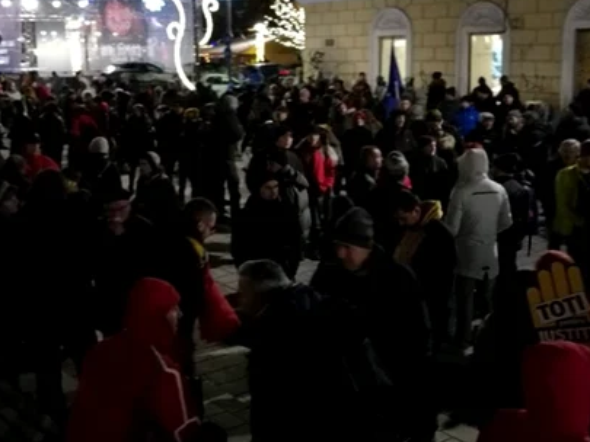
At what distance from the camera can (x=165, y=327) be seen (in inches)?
129

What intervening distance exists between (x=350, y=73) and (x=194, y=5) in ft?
17.6

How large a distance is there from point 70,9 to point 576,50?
15.8 m

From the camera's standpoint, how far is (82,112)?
13.1 metres

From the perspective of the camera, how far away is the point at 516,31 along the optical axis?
18.6 meters

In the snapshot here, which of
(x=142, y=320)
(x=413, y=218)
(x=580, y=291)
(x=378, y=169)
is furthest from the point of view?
(x=378, y=169)

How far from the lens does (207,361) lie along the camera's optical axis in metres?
6.80

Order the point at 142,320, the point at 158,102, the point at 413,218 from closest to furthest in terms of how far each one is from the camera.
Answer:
1. the point at 142,320
2. the point at 413,218
3. the point at 158,102

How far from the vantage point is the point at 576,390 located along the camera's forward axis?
100 inches

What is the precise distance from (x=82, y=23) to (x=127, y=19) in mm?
1497

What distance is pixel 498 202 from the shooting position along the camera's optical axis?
6734 millimetres

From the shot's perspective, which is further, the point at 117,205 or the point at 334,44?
the point at 334,44

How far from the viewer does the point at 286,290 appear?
3643 mm

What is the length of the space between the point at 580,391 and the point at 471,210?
4248 millimetres

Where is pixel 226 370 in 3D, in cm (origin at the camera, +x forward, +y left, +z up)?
(665, 55, -120)

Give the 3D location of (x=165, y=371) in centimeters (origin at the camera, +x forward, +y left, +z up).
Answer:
(323, 51, -59)

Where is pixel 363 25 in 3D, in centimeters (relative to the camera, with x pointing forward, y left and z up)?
(2225, -189, 540)

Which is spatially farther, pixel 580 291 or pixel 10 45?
pixel 10 45

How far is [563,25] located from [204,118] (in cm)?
943

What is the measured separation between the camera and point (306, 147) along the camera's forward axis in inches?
386

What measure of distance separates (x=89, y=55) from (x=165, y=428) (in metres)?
25.1

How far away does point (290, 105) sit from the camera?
14.4m

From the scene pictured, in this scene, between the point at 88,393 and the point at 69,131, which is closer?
the point at 88,393
